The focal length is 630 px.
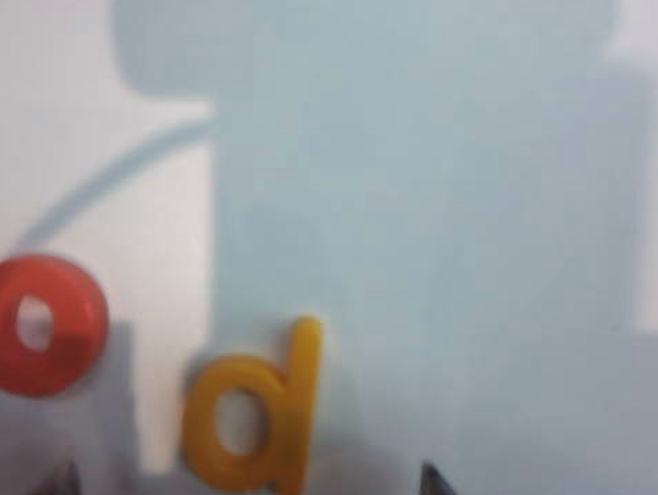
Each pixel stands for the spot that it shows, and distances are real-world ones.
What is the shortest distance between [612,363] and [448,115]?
0.176 ft

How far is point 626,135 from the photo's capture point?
111 millimetres

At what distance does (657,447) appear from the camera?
0.12 meters

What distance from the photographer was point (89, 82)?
0.359 ft

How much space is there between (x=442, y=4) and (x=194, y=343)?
0.07 m

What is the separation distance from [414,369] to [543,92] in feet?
0.18

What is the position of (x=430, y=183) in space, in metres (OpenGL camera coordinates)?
(0.018, 0.011, -0.112)

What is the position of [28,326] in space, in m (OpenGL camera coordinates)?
(-0.055, -0.014, -0.114)

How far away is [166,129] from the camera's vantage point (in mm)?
111

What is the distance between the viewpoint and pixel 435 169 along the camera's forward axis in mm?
112

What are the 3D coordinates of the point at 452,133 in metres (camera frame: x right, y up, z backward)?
(0.022, 0.020, -0.111)

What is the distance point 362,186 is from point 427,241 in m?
0.01

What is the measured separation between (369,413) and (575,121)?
0.209 ft

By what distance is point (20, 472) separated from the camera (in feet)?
0.39

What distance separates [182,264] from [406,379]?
0.05 m

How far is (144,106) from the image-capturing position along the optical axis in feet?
0.36

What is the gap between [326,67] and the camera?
0.11m

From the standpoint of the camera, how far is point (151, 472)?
0.394 ft
